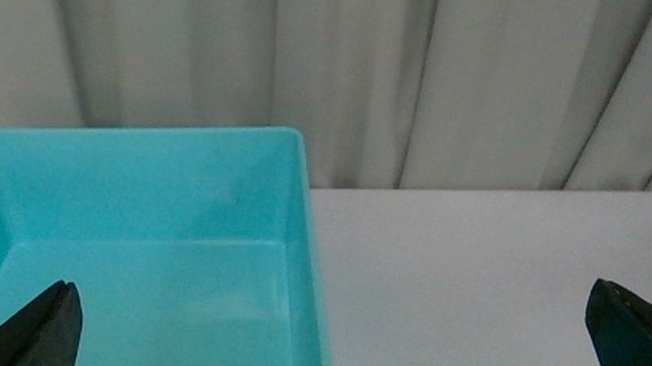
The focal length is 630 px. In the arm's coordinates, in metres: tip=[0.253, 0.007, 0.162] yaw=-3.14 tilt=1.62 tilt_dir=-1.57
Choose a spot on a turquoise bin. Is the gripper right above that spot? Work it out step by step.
Turquoise bin: at (308, 240)
Where the gripper would land: below the image
Offset right in the image ≈ 0.017 m
Offset up in the image ≈ 0.214 m
Image right, in the arm's axes = (cos(yaw), sin(yaw)) = (cos(-3.14), sin(-3.14)) = (-1.000, -0.002)
Image up, in the arm's axes = (-sin(yaw), cos(yaw)) = (0.002, -1.000)
Move = offset right * image right + offset up * image up = 0.017 * (-1.000, -0.002) + 0.214 * (0.002, -1.000) = (-0.017, -0.214) m
New position = tip + move = (0.253, 0.007) + (-0.017, -0.214) = (0.236, -0.207) m
Length of the move = sqrt((-0.017)^2 + (-0.214)^2) = 0.215 m
Lined up (within 0.02 m)? 0.215 >= 0.02, so no
